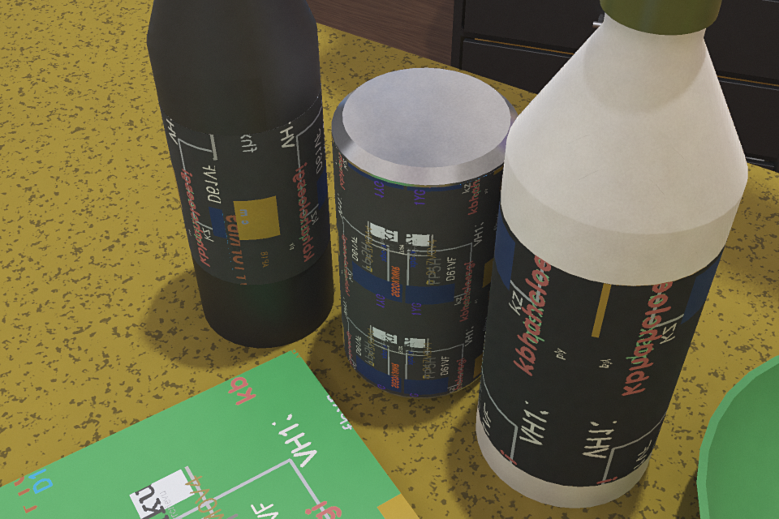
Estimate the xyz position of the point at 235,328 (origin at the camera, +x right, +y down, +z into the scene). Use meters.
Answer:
(-0.066, 0.030, 0.397)

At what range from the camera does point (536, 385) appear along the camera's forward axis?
306mm

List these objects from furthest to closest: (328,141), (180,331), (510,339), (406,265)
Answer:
(328,141), (180,331), (406,265), (510,339)

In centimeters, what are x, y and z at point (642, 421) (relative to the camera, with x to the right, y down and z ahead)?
(8.6, 5.5, 31.6)

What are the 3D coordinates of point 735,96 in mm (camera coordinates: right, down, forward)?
(590, -279, 1580)

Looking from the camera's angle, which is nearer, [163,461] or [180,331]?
[163,461]

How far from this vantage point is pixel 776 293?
1.398 feet

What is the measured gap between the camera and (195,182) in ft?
1.128

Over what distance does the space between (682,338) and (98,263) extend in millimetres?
276

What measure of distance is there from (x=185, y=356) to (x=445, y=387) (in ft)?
0.374

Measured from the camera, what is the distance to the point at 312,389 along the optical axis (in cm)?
37.6

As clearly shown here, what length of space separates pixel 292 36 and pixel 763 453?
0.230 meters

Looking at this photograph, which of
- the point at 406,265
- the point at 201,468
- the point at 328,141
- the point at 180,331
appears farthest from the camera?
the point at 328,141

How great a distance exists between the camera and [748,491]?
1.103 ft

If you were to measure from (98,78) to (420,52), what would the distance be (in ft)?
5.623

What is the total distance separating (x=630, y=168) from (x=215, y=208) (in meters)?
0.166

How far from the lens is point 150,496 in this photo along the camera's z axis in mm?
341

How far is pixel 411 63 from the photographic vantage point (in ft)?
1.846

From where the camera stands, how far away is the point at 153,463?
35.1 centimetres

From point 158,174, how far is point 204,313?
4.31 inches

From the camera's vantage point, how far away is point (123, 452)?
0.355 meters
